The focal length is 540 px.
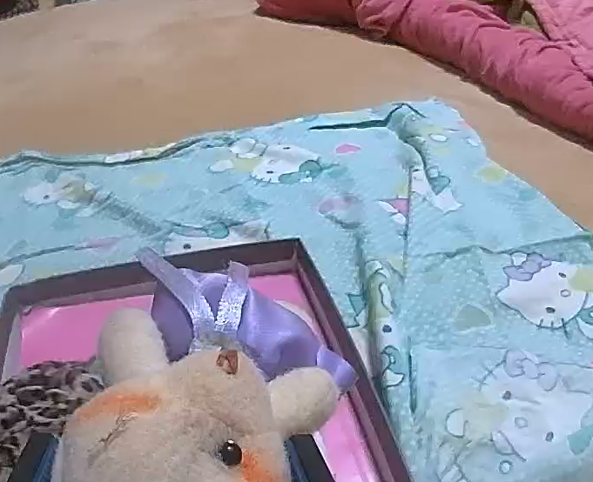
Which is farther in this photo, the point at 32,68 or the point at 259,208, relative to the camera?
the point at 32,68

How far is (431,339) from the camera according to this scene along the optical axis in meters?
0.360

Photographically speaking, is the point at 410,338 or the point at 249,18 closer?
the point at 410,338

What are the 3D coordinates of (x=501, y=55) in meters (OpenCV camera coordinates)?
(0.309, -0.273, 0.718)

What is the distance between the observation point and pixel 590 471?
24.3 centimetres

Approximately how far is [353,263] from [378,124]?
0.278 meters

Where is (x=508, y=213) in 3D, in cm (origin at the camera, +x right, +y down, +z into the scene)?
(19.5, -2.9, 46.7)

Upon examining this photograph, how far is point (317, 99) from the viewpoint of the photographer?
71.9 centimetres

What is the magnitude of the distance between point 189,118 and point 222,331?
0.582 meters

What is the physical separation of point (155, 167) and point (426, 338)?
0.351 metres

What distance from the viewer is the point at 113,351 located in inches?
4.81

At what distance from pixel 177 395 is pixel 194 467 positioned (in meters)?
0.015

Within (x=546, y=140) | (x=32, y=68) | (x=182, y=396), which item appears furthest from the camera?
(x=32, y=68)

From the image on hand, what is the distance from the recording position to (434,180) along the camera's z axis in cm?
50.7

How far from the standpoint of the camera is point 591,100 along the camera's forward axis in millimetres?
596

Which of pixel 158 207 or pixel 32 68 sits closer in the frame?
pixel 158 207

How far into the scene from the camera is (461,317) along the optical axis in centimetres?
37.4

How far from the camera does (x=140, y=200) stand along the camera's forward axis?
51.3cm

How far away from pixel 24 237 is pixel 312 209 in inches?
10.86

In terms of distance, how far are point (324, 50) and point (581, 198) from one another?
21.29 inches

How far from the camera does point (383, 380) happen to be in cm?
30.6

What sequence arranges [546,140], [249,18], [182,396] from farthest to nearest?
[249,18]
[546,140]
[182,396]

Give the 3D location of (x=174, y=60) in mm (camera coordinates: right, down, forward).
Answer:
(-202, -323, 898)
